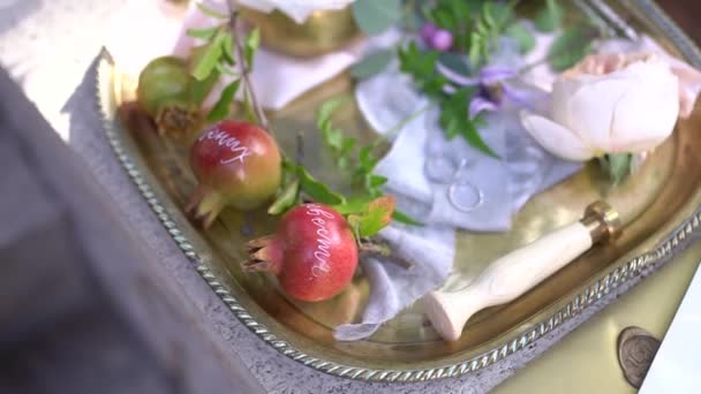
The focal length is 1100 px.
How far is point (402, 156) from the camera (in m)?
0.752
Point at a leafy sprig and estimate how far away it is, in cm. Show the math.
Location: (355, 161)
Edge pixels: (322, 105), (405, 224)
Size in the image = sqrt((405 - 322)^2 + (224 - 105)^2) = 145 px
Actual size: about 9.6 cm
Distance = focal length * actual size / size in the image = 1100 * 9.6 / 145 = 72.8 cm
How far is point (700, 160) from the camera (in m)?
0.760
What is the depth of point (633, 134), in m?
0.707
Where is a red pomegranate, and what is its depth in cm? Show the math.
Location: (308, 252)
Edge pixels: (243, 264), (356, 250)
Size in the image = sqrt((356 - 243)^2 + (264 - 250)^2) = 114 px
Actual size: about 6.7 cm
Distance = focal length * actual size / size in the image = 1100 * 6.7 / 114 = 64.6 cm
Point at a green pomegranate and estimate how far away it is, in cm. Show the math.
Location: (168, 96)
Edge pixels: (156, 58), (182, 134)
Size in the image = sqrt((182 - 156)^2 + (134 - 58)^2) = 80 px
Actual size: about 5.4 cm
Distance = focal length * actual size / size in the image = 1100 * 5.4 / 80 = 74.2 cm
